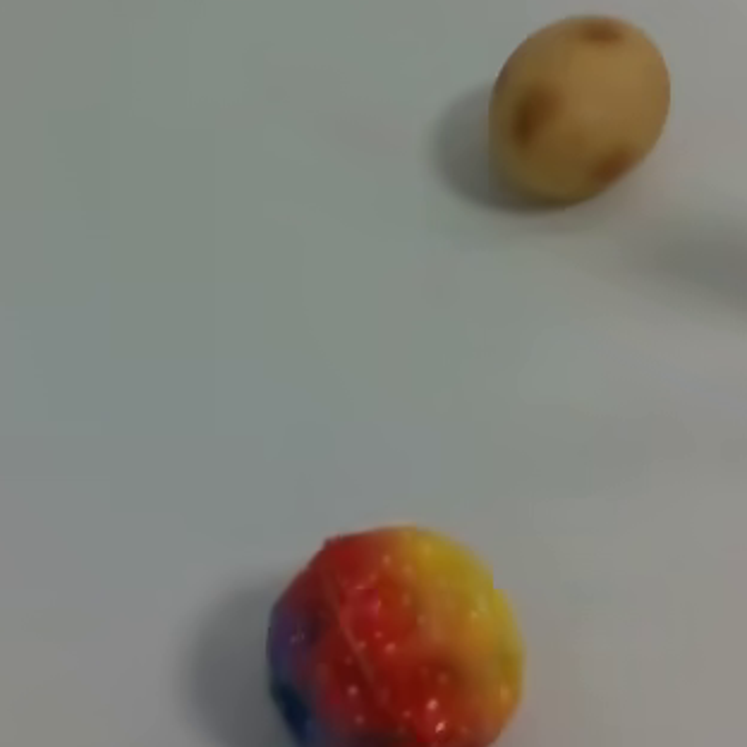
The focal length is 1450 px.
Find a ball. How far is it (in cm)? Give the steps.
Position in the image: (398, 652)
Edges: (271, 671), (520, 640)
Apparent size = sqrt((520 - 271)^2 + (671 - 640)^2) = 251 px
Actual size: about 6.8 cm
Distance from the camera = focal length * actual size / apparent size = 1450 * 6.8 / 251 = 39.3 cm
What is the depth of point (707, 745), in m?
0.40
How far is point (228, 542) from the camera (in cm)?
46.2
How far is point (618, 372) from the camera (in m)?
0.49
